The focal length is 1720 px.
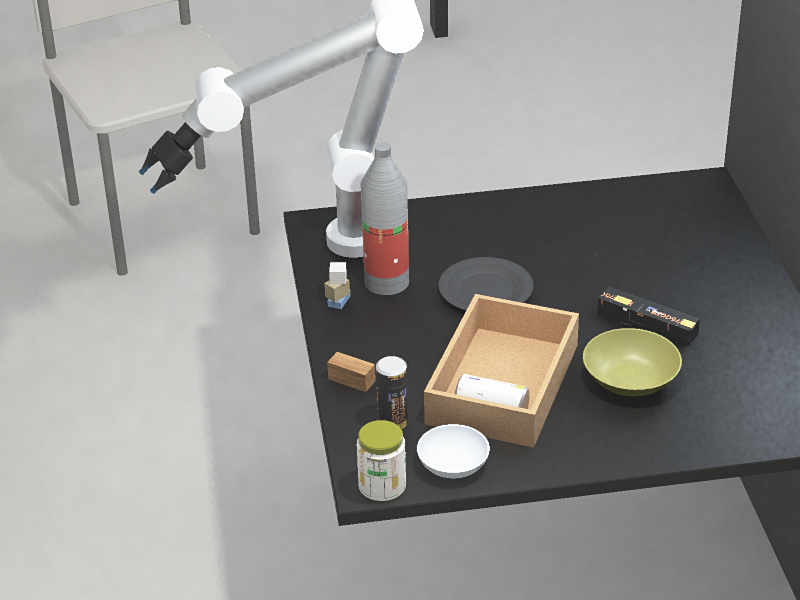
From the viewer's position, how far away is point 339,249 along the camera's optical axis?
11.310 feet

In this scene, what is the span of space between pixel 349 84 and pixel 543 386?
2.464 meters

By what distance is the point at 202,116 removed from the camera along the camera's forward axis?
325.4cm

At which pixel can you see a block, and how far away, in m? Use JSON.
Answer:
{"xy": [351, 371], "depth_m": 3.106}

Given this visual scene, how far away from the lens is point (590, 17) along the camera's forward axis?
5.613 m

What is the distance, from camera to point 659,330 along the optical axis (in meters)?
3.221

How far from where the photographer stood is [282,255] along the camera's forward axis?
4.567 metres

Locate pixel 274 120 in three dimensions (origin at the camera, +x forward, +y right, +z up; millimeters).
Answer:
(5128, -374, 535)

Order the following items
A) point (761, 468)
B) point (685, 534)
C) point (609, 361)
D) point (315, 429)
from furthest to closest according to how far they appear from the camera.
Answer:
point (315, 429) > point (685, 534) > point (609, 361) > point (761, 468)

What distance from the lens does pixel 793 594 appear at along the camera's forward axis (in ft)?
11.663

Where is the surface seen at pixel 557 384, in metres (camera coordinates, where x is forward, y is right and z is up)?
(3.092, 0.283, -0.152)

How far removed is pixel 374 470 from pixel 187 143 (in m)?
0.825

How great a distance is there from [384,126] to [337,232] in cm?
166.7

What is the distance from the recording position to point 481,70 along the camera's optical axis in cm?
534.6

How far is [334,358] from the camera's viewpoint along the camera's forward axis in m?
3.133

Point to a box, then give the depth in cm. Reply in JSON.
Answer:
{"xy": [648, 316], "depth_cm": 321.9}

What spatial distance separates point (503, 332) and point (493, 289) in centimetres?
13.9

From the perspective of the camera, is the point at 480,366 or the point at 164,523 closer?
the point at 480,366

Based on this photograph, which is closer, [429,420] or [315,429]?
[429,420]
